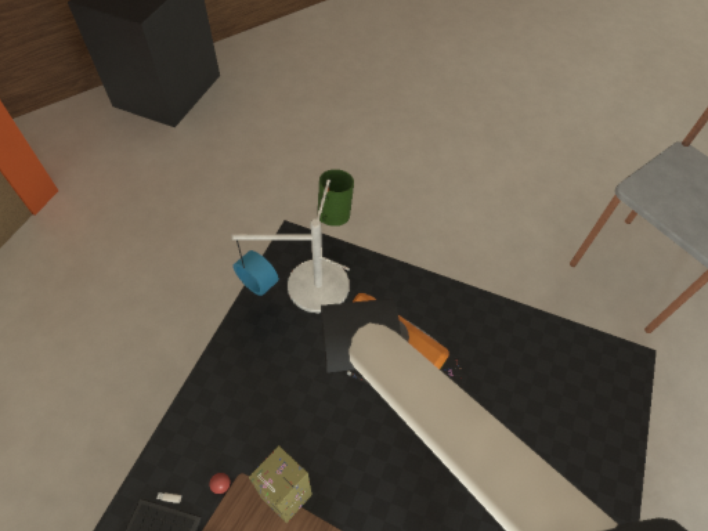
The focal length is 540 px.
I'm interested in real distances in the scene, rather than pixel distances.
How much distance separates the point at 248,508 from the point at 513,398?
62.7 centimetres

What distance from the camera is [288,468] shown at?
0.934m

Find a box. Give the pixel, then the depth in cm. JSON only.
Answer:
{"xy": [282, 484], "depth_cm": 91.8}

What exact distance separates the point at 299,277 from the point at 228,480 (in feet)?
1.670

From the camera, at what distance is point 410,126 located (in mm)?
2600

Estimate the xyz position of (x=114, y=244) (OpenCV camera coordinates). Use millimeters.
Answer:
(-945, -84, 2166)

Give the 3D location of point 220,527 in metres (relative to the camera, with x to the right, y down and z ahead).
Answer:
(-0.263, 0.517, 1.060)

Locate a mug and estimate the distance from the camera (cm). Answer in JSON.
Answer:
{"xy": [335, 201], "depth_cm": 127.5}

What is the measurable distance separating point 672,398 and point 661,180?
2.559 ft

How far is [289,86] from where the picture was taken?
2.728m

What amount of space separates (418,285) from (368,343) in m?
0.881

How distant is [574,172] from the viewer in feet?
8.110

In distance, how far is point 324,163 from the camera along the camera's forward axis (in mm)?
2445

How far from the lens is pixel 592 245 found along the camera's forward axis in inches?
88.14

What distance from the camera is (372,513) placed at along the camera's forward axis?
3.547ft

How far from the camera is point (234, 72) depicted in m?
2.770
